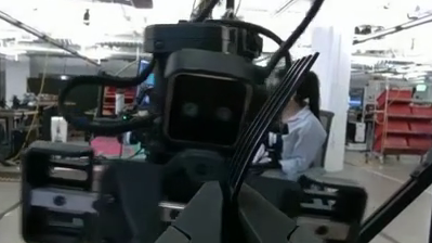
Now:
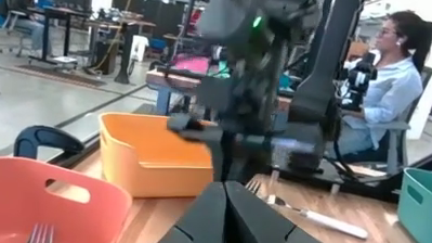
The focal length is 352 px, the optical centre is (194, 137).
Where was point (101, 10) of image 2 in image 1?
[14, 97]
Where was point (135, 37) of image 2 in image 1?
[54, 119]
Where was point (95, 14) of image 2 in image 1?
[8, 103]
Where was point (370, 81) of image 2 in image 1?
[283, 137]
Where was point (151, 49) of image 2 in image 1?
[74, 127]
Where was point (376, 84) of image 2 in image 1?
[286, 137]
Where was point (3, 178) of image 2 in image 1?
out of view
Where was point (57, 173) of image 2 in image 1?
out of view
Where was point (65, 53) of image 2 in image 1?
out of view
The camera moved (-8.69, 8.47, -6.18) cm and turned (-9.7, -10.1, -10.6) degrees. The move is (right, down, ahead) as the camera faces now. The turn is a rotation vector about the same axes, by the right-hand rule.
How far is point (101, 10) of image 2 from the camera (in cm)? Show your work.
Same point in image 1: (14, 97)
Lens distortion: small
With the camera's turn undone = (14, 97) rotated by (9.7, 10.1, 10.6) degrees = (96, 14)
Parallax in x = 96 − 101 = -5 px, too small to triangulate
Estimated depth ≈ 535.7 cm
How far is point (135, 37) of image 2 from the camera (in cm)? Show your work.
Same point in image 1: (54, 119)
Lens distortion: small
With the camera's turn undone = (54, 119) rotated by (9.7, 10.1, 10.6) degrees = (130, 41)
Parallax in x = 130 − 135 = -5 px, too small to triangulate
Estimated depth ≈ 531.6 cm
